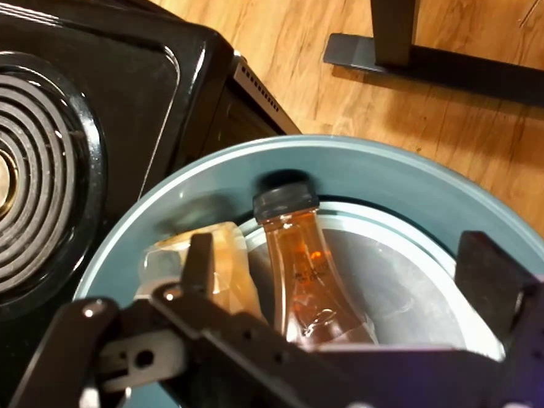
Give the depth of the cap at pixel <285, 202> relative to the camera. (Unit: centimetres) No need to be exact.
approximately 27 cm

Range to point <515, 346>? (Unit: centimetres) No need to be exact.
approximately 9 cm

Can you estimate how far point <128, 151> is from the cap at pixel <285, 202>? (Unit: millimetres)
approximately 152 mm

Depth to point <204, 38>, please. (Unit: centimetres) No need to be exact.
approximately 34 cm

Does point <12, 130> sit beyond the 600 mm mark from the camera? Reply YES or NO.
NO

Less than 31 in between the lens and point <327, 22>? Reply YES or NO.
NO

